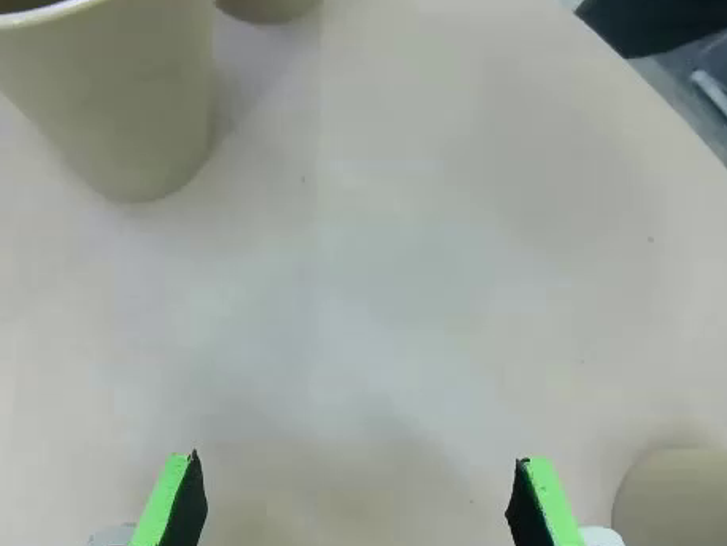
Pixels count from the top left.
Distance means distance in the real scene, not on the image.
Input: Distance between pixel (340, 105) and pixel (724, 216) please
Output: Approximately 25.9 centimeters.
Input: i need the depth for pixel (170, 303)
Output: Roughly 24.8 centimeters.
Input: how far away is pixel (476, 461) from pixel (138, 265)
Output: Somewhere around 18.5 centimeters.
Input: Out of pixel (724, 216) and pixel (391, 437), which is closer in?
Output: pixel (391, 437)
Input: How far apart, point to point, are pixel (170, 303) and pixel (391, 437)?
Output: Somewhere around 11.8 centimeters.
Input: how far away is pixel (138, 265) from the camera in this shot
Output: Looks like 24.8 centimeters.
Input: How far away does pixel (340, 105) sit from the point where this was shot?
Output: 28.4 centimeters or so.
Input: From where this photo was taken, how far away is pixel (315, 186)?
Output: 27.3 centimeters.
